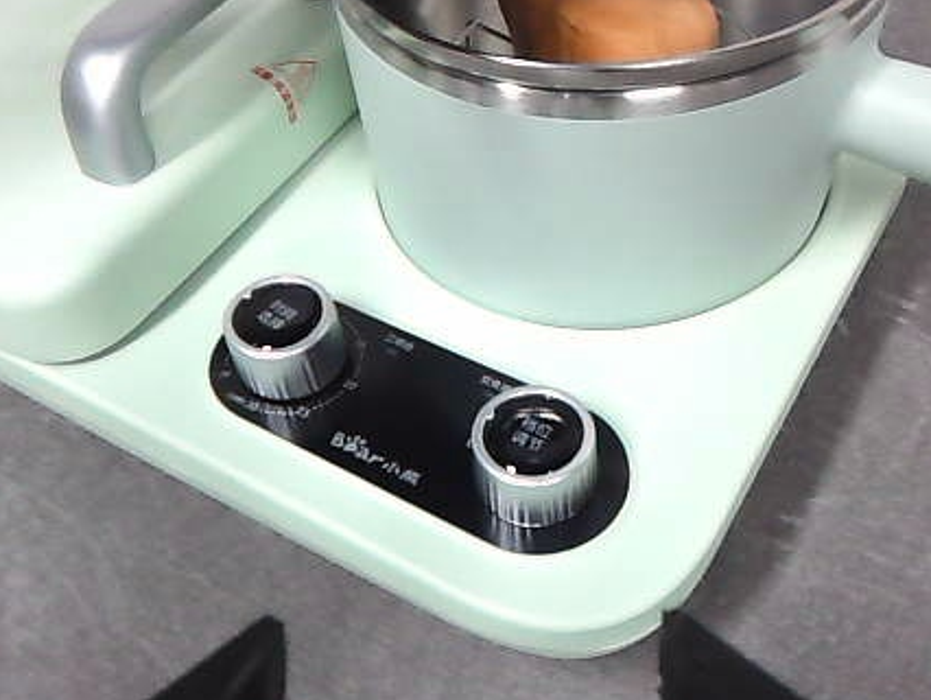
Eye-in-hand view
distance left right from fingers to the chrome handle at 121,42 in cm? Digits only. Count right as positive.

-10.1

What vertical jog, in the gripper's own frame, puts the fingertips in line with the chrome handle at 121,42 in cm? Digits only. Positive means up.

6.8

remaining gripper advance to the knob at 532,436 in cm? Digits only.

13.5

Along the approach direction, how far is the chrome handle at 121,42 past the fingertips in cm? Digits only.

20.4

Relative to my fingertips, how far to the side is the knob at 532,436 in cm? Digits only. Positive means right.

1.7

